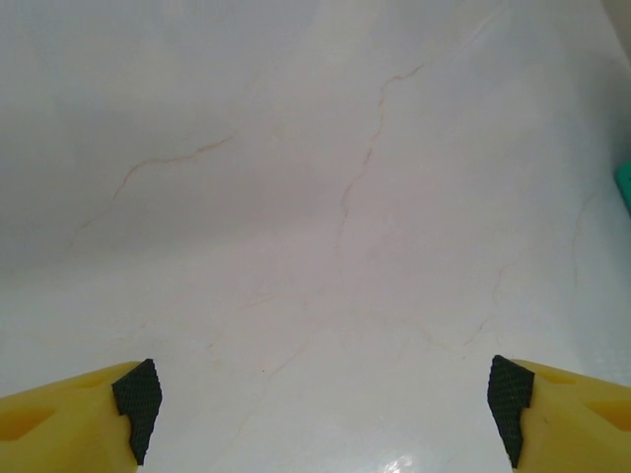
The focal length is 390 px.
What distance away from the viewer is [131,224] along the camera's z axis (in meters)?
0.25

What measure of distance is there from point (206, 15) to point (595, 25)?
1.863ft

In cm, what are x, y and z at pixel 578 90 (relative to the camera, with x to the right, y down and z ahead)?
(33.8, -18.8, 49.5)

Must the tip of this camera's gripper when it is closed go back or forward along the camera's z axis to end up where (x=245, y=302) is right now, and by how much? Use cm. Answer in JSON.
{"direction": "forward", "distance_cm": 16.8}

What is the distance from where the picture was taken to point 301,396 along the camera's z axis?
25.9cm

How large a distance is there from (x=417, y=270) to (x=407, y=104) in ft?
0.53

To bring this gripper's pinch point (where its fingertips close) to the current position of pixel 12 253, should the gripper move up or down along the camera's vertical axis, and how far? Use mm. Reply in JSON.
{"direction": "up", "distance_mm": 25}

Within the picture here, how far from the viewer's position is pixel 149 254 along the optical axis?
24.7cm

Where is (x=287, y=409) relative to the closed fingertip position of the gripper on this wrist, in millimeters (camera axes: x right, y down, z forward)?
(-20, 79, 160)

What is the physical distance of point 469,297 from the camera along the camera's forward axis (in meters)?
0.34

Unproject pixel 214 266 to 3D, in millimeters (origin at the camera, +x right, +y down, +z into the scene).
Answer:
(-68, 21, 260)

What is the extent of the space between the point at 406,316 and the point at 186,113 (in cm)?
22.8

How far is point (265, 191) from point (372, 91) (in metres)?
0.15

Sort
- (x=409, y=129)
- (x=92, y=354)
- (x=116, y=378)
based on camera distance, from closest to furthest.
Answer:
(x=116, y=378), (x=92, y=354), (x=409, y=129)

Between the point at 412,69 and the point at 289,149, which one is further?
the point at 412,69

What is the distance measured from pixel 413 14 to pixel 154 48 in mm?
275

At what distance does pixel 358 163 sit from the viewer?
330 millimetres

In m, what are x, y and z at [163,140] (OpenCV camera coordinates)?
(-0.107, -0.067, 0.271)

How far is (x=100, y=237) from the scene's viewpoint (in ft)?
0.78

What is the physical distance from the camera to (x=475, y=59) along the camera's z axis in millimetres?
431

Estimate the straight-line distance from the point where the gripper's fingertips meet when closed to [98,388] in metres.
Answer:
0.05

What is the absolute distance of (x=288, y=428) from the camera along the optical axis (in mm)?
251

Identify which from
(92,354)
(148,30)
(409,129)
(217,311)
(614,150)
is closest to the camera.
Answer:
(92,354)

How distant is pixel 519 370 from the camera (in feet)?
0.27

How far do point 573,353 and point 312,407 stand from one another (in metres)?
0.27

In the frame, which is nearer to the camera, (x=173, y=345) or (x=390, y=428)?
(x=173, y=345)

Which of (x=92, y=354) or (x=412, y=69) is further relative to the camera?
(x=412, y=69)
